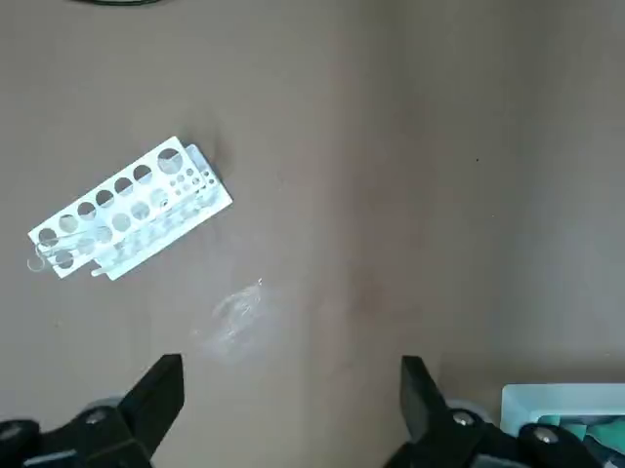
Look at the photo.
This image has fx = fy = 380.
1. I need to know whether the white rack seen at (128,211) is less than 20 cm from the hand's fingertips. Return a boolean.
False
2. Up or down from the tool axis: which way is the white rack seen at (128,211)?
Up
